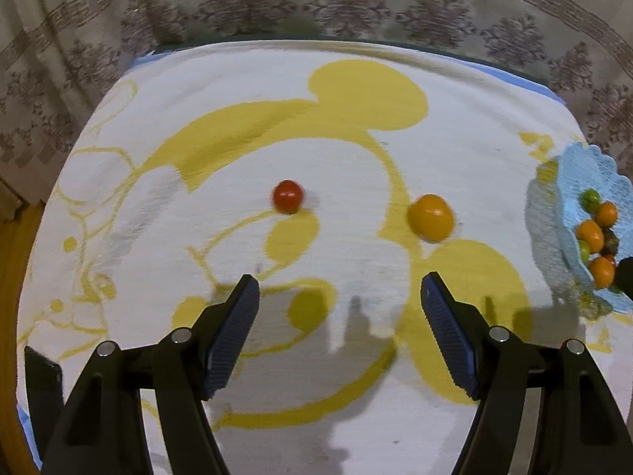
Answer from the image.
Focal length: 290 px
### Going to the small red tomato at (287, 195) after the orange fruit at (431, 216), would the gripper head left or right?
left

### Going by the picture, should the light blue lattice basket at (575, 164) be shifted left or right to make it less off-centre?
left

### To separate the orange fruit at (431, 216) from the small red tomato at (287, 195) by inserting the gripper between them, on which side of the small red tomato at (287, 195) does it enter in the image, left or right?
right

